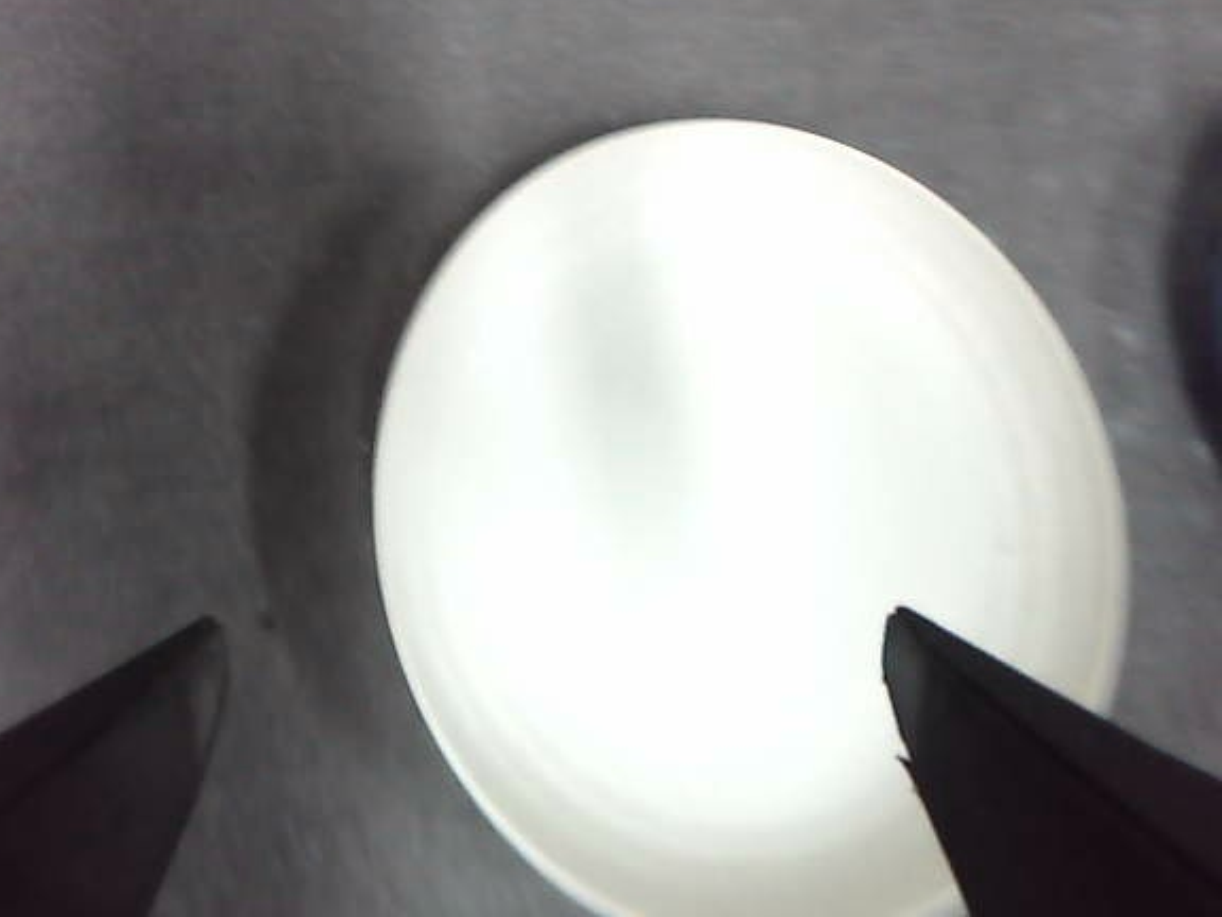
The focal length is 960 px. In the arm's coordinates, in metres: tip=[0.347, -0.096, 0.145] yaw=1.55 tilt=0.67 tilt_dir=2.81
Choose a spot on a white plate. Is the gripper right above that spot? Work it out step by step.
White plate: at (728, 398)
Going straight down, the gripper lands at: (456, 659)
Error right in the picture ≈ 0.078 m
Error up in the picture ≈ 0.071 m
Picture right, in the arm's axes = (cos(yaw), sin(yaw)) = (cos(1.55), sin(1.55)) = (0.021, 1.000)
Picture up, in the arm's axes = (-sin(yaw), cos(yaw)) = (-1.000, 0.021)
Move = error right × picture right + error up × picture up = 0.078 × (0.021, 1.000) + 0.071 × (-1.000, 0.021) = (-0.069, 0.079) m
Goal = tip + move = (0.347, -0.096) + (-0.069, 0.079) = (0.278, -0.017) m
Length of the move = √((-0.069)² + 0.079²) = 0.105 m
Lined up (within 0.02 m)? 0.105 ≥ 0.02, so no
